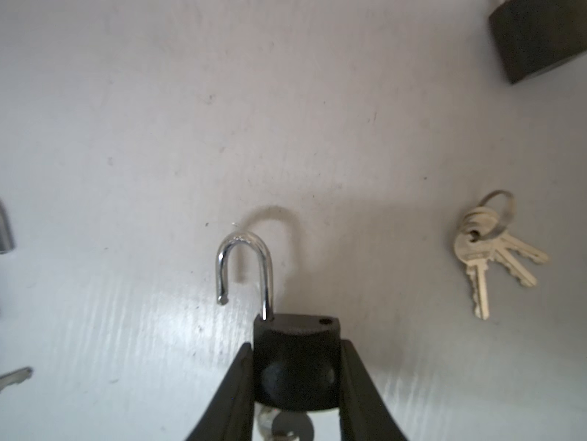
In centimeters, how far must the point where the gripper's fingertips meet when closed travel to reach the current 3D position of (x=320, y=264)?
3.6

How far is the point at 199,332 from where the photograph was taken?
4.55 inches

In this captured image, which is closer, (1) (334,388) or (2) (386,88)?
(1) (334,388)

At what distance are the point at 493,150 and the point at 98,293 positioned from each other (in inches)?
7.37

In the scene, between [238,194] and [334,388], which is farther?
[238,194]

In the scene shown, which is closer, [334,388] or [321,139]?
[334,388]

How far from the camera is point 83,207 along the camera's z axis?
11.5cm

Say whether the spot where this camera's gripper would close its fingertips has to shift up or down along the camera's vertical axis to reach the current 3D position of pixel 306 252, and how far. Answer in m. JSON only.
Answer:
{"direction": "up", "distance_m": 0.035}

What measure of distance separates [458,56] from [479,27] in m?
0.01

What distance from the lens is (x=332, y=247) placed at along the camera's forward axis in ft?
0.36

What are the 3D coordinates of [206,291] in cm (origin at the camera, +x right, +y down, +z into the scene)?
(-3.9, 3.0, 11.4)

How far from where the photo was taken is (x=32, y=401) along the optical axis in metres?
0.12

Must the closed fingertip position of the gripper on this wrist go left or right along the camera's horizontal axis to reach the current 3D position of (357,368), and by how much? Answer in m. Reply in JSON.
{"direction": "right", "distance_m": 0.020}

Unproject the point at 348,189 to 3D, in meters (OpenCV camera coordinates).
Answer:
(0.024, -0.013, 0.108)

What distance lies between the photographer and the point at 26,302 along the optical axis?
0.12 metres

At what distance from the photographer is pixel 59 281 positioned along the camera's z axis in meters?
0.12

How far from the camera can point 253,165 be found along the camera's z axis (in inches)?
4.32

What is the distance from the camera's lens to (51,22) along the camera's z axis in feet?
0.37

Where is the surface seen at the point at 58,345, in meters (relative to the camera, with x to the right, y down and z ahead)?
(-0.111, 0.055, 0.120)

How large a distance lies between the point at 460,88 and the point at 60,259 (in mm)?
194

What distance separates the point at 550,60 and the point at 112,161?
18.7 cm

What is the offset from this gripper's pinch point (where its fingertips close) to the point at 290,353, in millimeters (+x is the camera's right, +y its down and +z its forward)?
(-2, -8, -14)

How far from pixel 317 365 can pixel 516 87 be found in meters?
0.13

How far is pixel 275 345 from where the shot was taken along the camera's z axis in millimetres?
82

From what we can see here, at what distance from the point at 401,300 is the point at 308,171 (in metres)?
0.07
